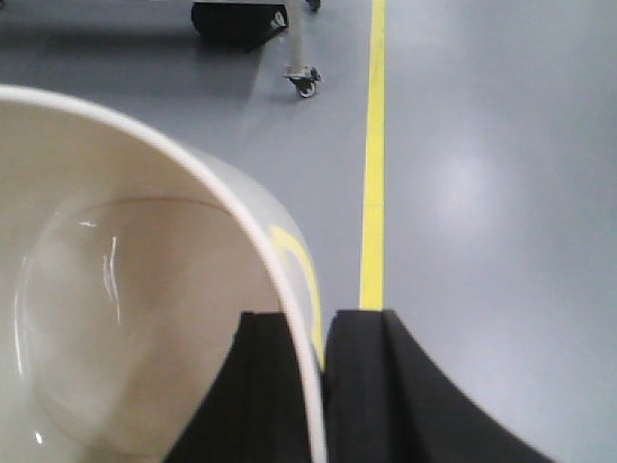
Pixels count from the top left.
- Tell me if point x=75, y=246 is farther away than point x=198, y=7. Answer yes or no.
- no
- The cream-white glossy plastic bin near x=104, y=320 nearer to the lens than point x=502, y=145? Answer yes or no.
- yes
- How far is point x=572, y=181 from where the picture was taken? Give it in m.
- approximately 1.54 m
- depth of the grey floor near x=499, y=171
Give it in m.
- approximately 1.58 m
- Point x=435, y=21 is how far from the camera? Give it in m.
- approximately 2.20 m
